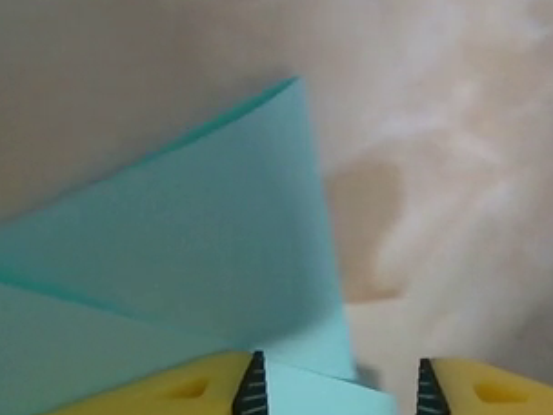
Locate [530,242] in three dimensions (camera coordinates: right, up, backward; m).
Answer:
(0.054, -0.008, -0.150)

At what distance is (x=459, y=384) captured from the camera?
0.082 meters

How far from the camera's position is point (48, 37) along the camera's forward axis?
66 mm

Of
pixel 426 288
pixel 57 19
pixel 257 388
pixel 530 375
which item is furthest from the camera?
pixel 530 375

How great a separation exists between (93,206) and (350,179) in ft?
0.131

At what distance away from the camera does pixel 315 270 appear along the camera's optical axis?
0.339 feet

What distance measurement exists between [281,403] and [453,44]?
6.0cm

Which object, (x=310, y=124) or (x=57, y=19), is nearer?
(x=57, y=19)

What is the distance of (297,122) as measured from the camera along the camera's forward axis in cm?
9.1

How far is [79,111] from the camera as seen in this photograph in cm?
7.1

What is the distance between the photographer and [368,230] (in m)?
0.109

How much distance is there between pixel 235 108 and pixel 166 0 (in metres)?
0.016

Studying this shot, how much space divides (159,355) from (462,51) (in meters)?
0.065

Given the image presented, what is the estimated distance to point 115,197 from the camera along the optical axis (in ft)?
0.253

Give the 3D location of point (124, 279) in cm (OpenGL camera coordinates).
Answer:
(-1.6, -0.8, -8.1)

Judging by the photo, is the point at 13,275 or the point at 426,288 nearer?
the point at 13,275

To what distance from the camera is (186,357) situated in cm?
9.0

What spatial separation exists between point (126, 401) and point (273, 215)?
0.029 metres

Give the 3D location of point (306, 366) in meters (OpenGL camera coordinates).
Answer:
(0.005, -0.023, -0.108)

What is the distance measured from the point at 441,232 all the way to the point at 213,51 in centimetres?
6.1

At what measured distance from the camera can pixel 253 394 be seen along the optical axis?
90mm

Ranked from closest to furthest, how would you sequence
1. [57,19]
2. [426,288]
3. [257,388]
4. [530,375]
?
[57,19] < [257,388] < [426,288] < [530,375]
